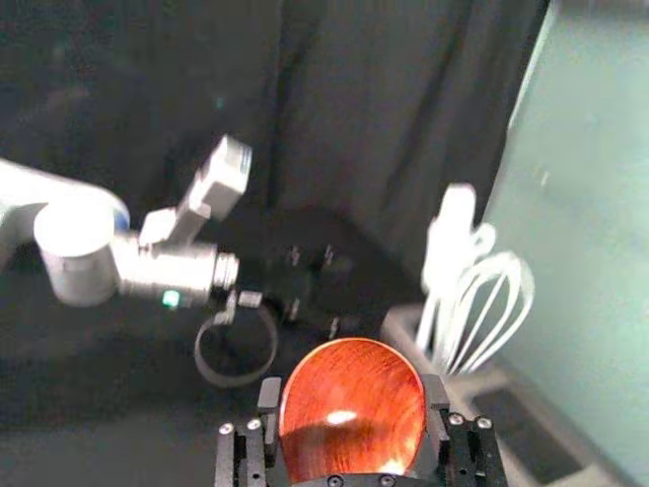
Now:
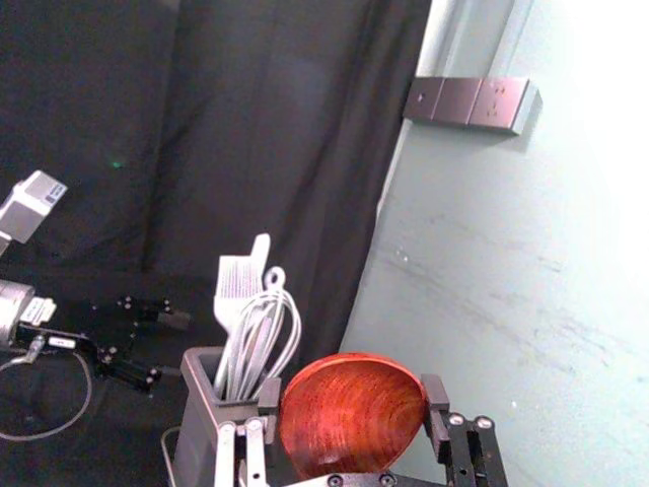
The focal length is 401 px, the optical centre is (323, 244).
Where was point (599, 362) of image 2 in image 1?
out of view
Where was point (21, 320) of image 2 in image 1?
[217, 280]
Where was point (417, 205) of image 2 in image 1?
[563, 110]
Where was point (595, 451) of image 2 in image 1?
out of view
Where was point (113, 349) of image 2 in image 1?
[297, 301]
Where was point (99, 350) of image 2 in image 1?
[287, 303]
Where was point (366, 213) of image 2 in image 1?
[498, 124]
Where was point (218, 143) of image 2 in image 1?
[334, 64]
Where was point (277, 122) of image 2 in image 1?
[396, 30]
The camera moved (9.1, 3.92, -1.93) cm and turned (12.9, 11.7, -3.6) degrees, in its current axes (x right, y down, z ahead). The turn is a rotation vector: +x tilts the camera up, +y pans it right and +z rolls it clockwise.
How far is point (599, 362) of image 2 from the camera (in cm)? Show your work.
Match in image 1: out of view, so can't triangulate
Estimated depth ≈ 58.8 cm
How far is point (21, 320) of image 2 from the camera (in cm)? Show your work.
Match in image 1: (217, 280)
Lens distortion: small
Without the rotation = (217, 280) rotated by (-12.9, -11.7, 3.6) degrees = (110, 371)
Parallax in x = 110 - 21 = 89 px
Pixels from centre = 110 - 323 = -213 px
Depth = (focal length × move right - pixels from centre × move ahead) / parallax = (401 × 9.1 - (-213) × (-1.93)) / 89 = (3649.1 - 411.09) / 89 = 3238.01 / 89 = 36.4 cm
